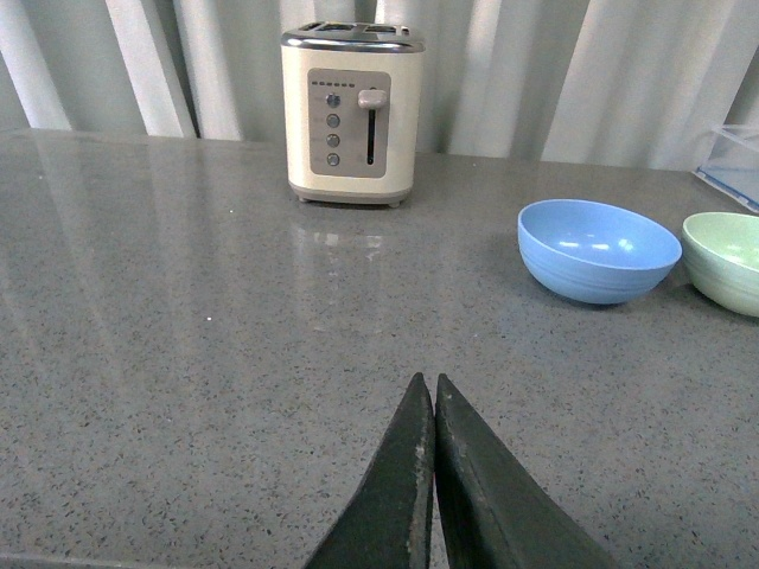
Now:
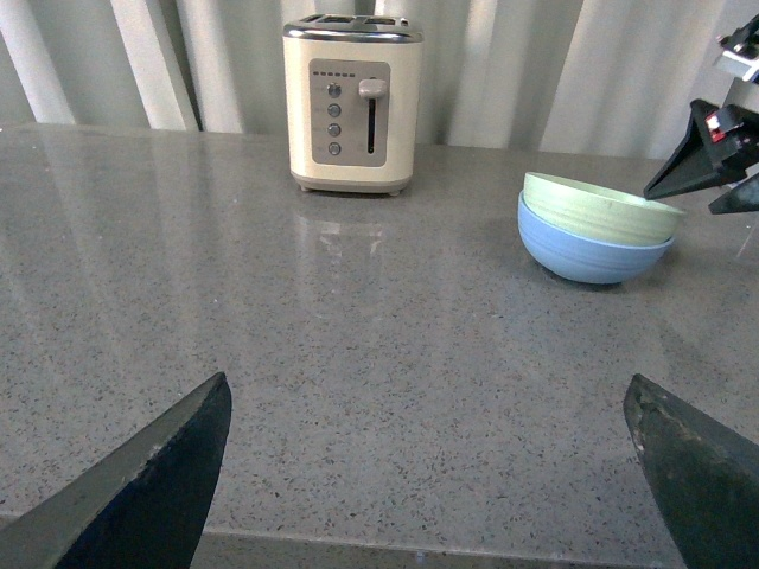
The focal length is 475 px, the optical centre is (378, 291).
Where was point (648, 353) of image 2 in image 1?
[655, 377]
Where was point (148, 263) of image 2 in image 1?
[141, 277]
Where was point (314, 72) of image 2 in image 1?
[313, 82]
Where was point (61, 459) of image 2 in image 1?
[42, 492]
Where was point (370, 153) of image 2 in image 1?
[369, 164]
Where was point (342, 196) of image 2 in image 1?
[340, 207]
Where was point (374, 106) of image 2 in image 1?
[373, 116]
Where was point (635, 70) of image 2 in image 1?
[638, 80]
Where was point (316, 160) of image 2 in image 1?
[314, 171]
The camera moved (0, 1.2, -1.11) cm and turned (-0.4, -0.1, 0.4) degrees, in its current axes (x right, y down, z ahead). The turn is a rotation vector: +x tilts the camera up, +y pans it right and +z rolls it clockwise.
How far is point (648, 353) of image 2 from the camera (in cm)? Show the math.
In image 1: (655, 377)
Lens distortion: small
With the camera's turn undone = (655, 377) rotated by (0.4, 0.1, -0.4) degrees = (656, 372)
Disparity in y = 372 - 353 = 19 px
Pixels from centre = 372 - 291 = 81 px
Depth = (focal length * move down - pixels from centre * move ahead) / disparity = (475 * 1.2 - 81 * (-1.11)) / 19 = (570 - (-89.91)) / 19 = 659.91 / 19 = 34.7 cm
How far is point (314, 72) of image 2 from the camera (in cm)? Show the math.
In image 1: (313, 82)
Lens distortion: small
With the camera's turn undone = (313, 82) rotated by (0.4, 0.1, -0.4) degrees = (312, 79)
Disparity in y = 79 - 72 = 7 px, too small to triangulate
Estimated depth ~ 48.2 cm
